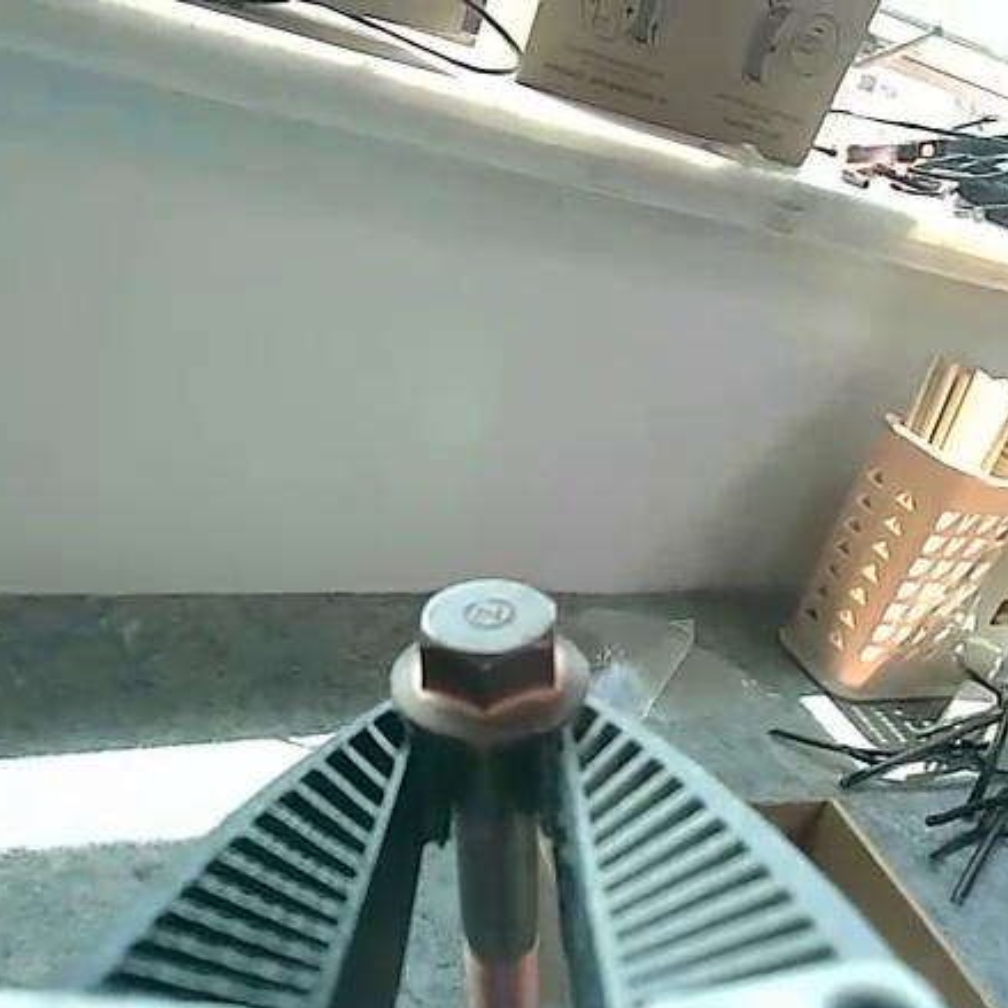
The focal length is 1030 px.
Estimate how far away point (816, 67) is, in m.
0.547
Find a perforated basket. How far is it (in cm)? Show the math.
Location: (924, 526)
Opposite edges: (831, 535), (973, 600)
Size in pixels = √((973 − 831)² + (600 − 535)²) = 156 px
True size ≈ 9.1 cm
Depth = focal length × true size ÷ size in pixels = 1030 × 9.1 ÷ 156 = 60.1 cm
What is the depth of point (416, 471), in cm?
54.5
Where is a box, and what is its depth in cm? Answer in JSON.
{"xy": [719, 70], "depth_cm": 52.7}
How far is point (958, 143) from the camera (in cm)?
66.5
